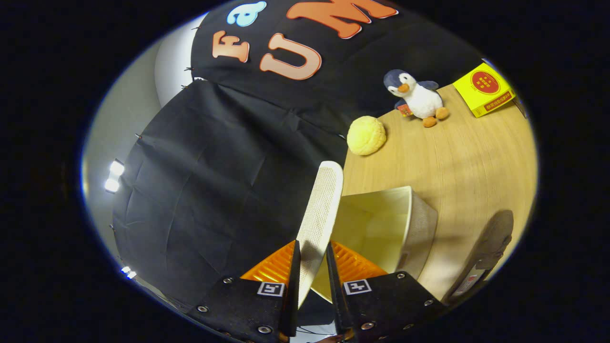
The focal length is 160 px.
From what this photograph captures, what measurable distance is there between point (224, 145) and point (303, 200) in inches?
24.03

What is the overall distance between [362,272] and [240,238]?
32.12 inches

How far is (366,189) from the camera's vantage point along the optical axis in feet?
1.767

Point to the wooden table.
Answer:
[467,157]

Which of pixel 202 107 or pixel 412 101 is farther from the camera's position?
pixel 202 107

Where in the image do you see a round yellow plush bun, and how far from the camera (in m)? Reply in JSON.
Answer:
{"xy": [366, 136], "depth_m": 0.493}

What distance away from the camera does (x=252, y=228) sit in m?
0.763

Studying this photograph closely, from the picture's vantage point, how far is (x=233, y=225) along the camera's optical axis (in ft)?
2.368

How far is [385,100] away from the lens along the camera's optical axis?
631mm

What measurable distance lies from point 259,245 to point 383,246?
2.177ft

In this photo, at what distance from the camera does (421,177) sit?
1.119ft

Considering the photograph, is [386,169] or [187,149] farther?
[187,149]

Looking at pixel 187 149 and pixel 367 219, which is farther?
pixel 187 149

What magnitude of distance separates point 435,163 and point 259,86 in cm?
104.5

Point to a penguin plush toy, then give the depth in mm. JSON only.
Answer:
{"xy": [417, 97], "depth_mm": 312}

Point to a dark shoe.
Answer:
(485, 252)

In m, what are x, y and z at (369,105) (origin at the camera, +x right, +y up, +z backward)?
(0.326, 0.456, -0.731)

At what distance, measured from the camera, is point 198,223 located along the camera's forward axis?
0.636m

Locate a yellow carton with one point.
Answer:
(484, 89)

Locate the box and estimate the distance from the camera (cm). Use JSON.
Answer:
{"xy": [420, 224], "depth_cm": 19.4}

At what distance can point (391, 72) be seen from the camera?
0.300 metres

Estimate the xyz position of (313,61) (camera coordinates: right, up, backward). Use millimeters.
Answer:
(19, 617, -525)

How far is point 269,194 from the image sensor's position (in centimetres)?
85.3
